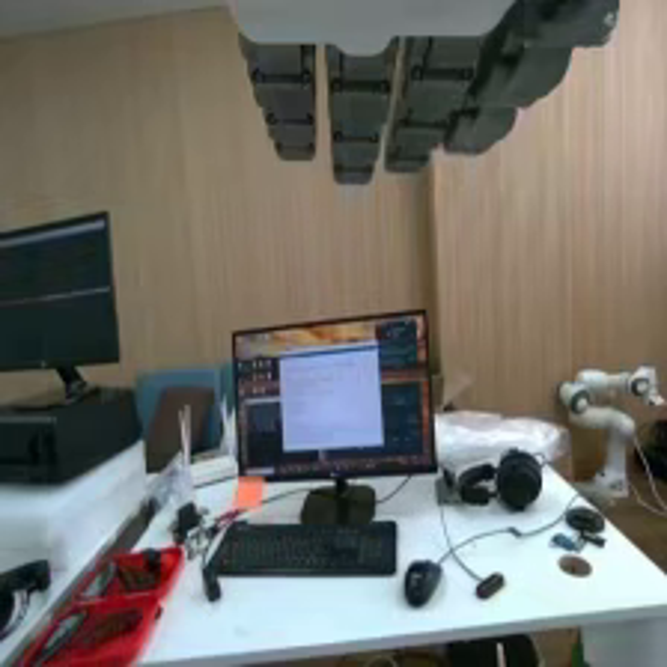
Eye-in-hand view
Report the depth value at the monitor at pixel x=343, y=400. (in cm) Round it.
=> 109 cm
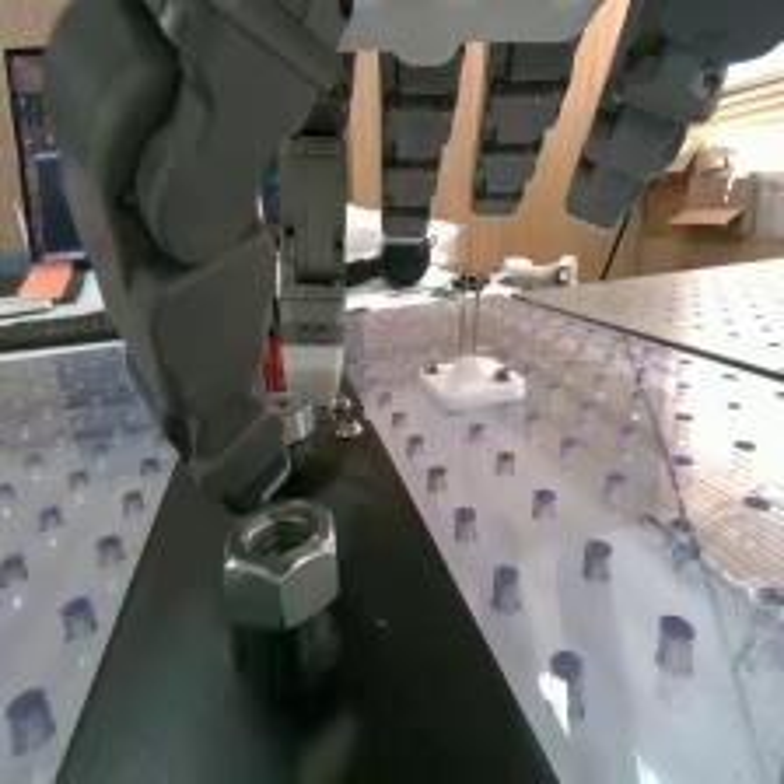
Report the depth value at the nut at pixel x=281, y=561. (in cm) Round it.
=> 8 cm
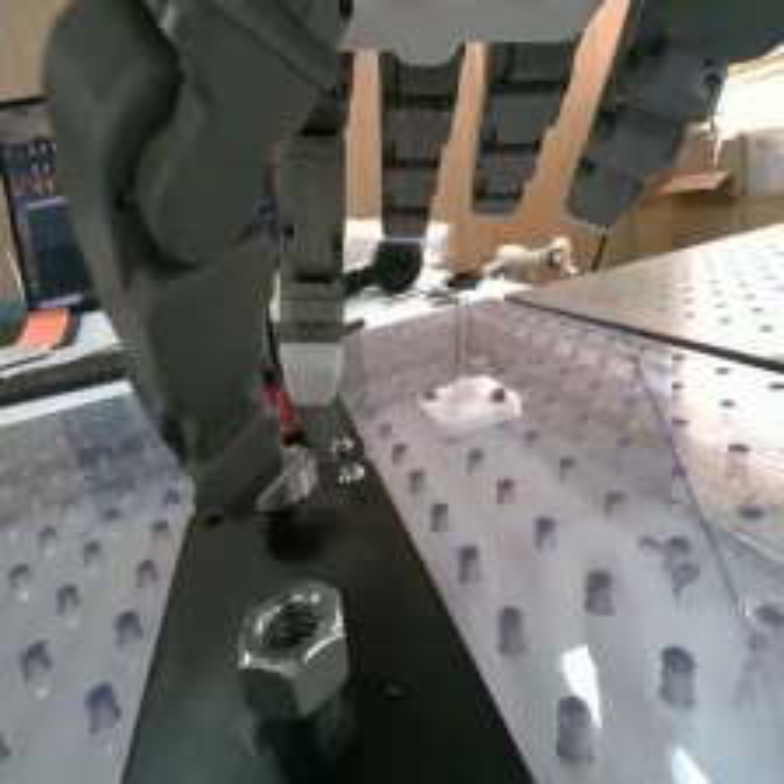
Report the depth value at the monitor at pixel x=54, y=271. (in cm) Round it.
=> 94 cm
